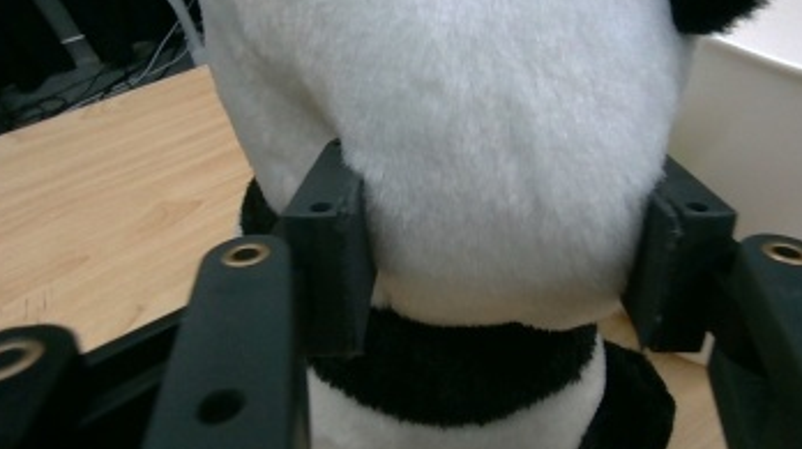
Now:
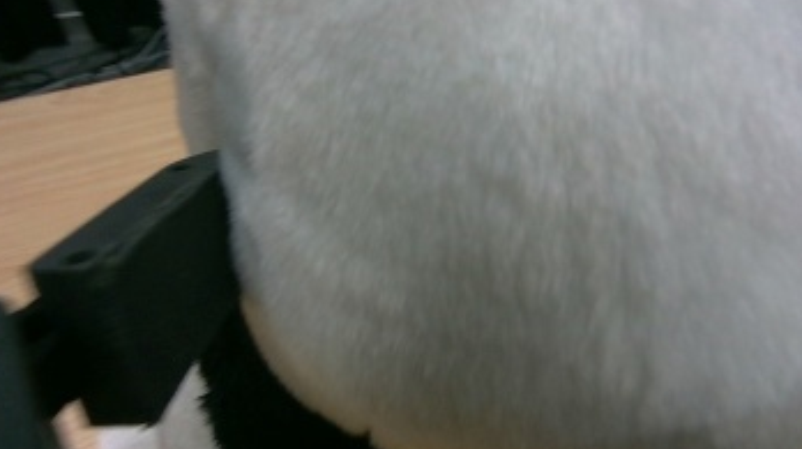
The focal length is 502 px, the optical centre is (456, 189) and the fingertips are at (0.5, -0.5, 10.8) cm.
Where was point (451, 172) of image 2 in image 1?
[398, 82]
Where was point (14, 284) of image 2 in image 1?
[77, 273]
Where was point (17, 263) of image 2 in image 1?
[77, 255]
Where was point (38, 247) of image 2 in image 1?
[91, 241]
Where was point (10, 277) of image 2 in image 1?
[72, 269]
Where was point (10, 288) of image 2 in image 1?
[76, 277]
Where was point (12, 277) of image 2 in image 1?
[75, 268]
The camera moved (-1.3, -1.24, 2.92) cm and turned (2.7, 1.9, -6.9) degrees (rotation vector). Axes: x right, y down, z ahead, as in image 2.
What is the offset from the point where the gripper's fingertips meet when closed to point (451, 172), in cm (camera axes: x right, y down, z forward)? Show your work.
In image 1: (398, 82)
Lens distortion: small
With the camera's turn undone = (398, 82) rotated by (-2.7, -1.9, 6.9) degrees = (394, 99)
Shift in y = 99 - 172 = -73 px
Pixels from centre = 99 - 189 = -90 px
Depth = (focal length * move down - pixels from centre * move ahead) / shift = (502 * (-1.24) - (-90) * 2.92) / (-73) = (-622.48 - (-262.8)) / (-73) = -359.68 / (-73) = 4.9 cm
Right of the camera = (x - centre x) * depth / focal length = (451 - 456) * 4.9 / 502 = 0.0 cm
Down from the camera = (y - centre y) * depth / focal length = (172 - 189) * 4.9 / 502 = -0.2 cm
Offset = (right, down, depth) - fingertips = (0.0, -0.2, 4.9) - (0.5, -0.5, 10.8) = (-0.5, 0.3, -5.9) cm
Between the fingers? no
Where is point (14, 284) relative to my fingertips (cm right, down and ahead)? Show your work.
In image 1: (77, 273)
Lens distortion: small
With the camera's turn undone = (77, 273) rotated by (-2.7, -1.9, 6.9) degrees = (38, 251)
Shift in y = 251 - 284 = -33 px
Pixels from centre = 251 - 189 = 62 px
Depth = (focal length * move down - pixels from centre * move ahead) / shift = (502 * (-1.24) - 62 * 2.92) / (-33) = (-622.48 - 181.04) / (-33) = -803.52 / (-33) = 24.3 cm
Right of the camera ~ -21.6 cm
Down from the camera ~ 4.7 cm
Offset = (right, down, depth) - fingertips = (-21.6, 4.7, 24.3) - (0.5, -0.5, 10.8) = (-22.1, 5.2, 13.5) cm
Between the fingers? no
